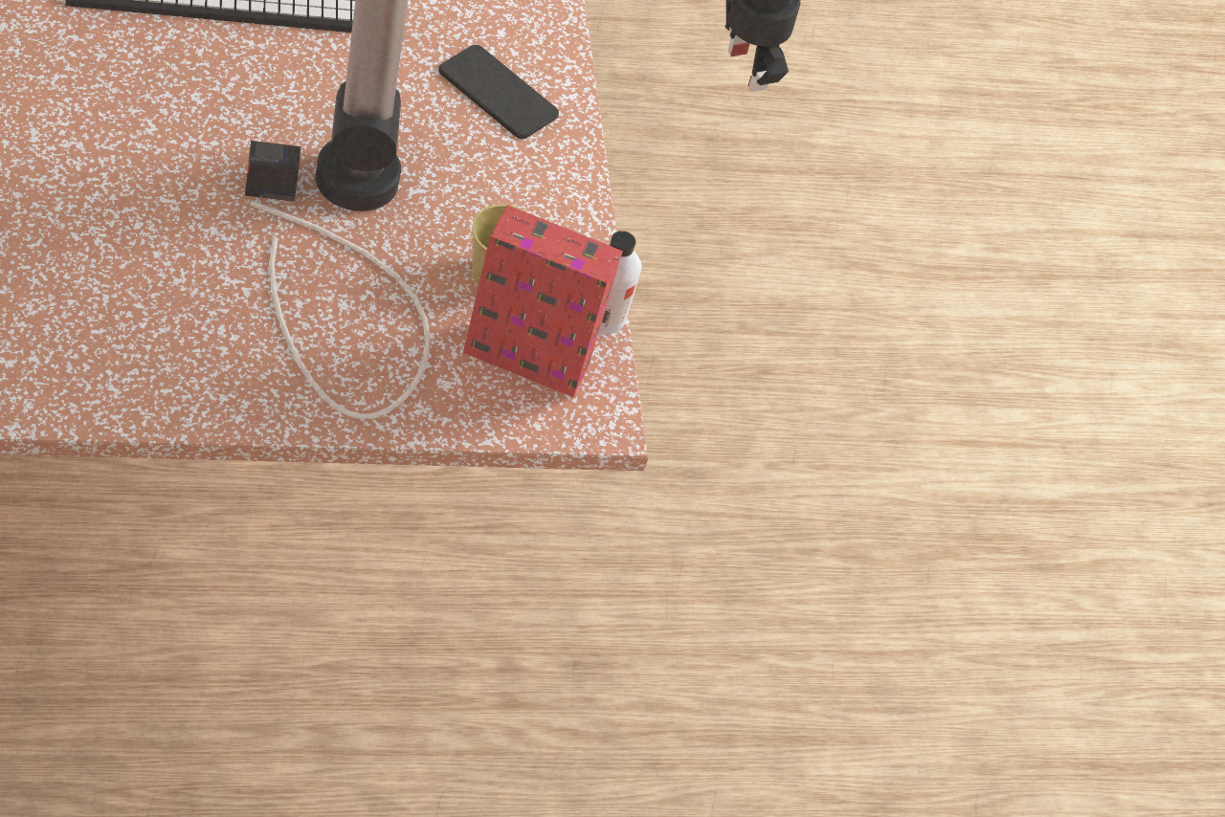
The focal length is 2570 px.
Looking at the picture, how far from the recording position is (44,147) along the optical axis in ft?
10.441

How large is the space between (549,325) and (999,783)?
105.4 centimetres

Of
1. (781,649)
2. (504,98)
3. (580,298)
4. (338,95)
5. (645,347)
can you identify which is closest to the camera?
(580,298)

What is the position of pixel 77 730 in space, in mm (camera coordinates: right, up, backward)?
(-705, -424, -3382)

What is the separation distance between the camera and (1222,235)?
4.356m

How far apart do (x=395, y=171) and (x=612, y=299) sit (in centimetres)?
33.4

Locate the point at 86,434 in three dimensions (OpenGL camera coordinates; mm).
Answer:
(-600, -30, -2934)

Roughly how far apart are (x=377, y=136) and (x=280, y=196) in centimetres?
16.5

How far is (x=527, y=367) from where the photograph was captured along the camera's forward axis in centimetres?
308.9

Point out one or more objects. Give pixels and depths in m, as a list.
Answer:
- phone (499,91): 3.378 m

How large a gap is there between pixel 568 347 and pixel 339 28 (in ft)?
2.096

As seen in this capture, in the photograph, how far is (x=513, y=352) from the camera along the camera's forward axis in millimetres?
3078

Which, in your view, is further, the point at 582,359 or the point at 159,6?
the point at 159,6

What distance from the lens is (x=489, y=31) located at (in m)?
3.455

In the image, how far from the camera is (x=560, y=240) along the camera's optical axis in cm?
295.9

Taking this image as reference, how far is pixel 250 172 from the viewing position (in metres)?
3.163

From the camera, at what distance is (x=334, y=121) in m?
3.146

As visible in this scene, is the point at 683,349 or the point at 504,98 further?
the point at 683,349
